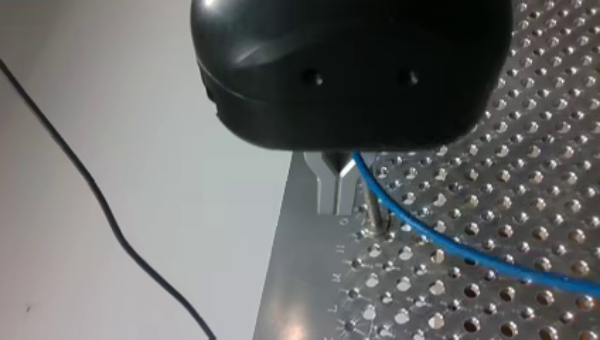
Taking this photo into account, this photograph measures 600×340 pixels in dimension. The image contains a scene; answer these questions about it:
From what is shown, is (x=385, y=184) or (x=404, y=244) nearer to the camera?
(x=404, y=244)

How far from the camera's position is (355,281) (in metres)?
0.280

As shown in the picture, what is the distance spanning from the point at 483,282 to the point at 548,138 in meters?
0.114

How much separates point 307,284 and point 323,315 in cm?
2.3

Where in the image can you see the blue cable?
(453, 250)

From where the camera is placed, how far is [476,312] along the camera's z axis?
255 mm

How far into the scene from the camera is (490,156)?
11.83 inches

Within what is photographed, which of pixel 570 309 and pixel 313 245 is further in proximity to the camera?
pixel 313 245

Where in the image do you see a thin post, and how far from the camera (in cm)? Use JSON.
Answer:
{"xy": [372, 213], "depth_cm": 27.8}

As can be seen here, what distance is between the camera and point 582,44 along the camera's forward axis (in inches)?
12.84

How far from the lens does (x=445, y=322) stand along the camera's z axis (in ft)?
0.842

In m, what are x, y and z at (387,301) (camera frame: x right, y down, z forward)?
(0.052, 0.075, 0.274)

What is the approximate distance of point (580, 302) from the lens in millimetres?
245

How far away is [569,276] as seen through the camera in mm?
253

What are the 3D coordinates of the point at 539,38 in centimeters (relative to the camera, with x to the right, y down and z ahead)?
(18.4, -11.3, 33.8)

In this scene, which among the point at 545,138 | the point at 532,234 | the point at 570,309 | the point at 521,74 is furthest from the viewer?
the point at 521,74

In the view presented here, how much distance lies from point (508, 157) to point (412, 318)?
0.129 m

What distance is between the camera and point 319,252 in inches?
11.64
